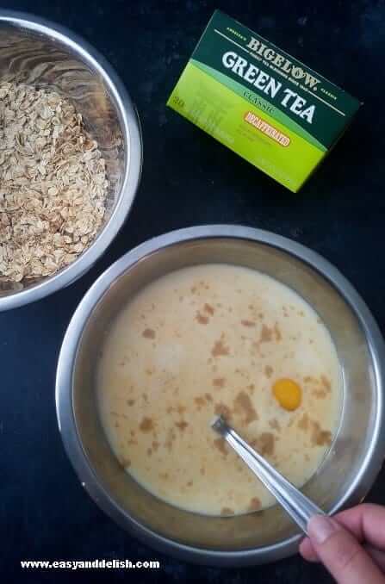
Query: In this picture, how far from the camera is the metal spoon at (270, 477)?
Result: Maybe 72.3 cm.
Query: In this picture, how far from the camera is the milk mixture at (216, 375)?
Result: Maybe 78.4 cm.
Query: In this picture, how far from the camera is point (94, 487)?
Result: Maybe 73.5 cm.
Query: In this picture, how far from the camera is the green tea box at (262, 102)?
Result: Maybe 77.7 cm.
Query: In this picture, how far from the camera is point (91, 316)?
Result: Maybe 74.3 cm.
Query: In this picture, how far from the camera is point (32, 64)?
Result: Maybe 81.0 cm.
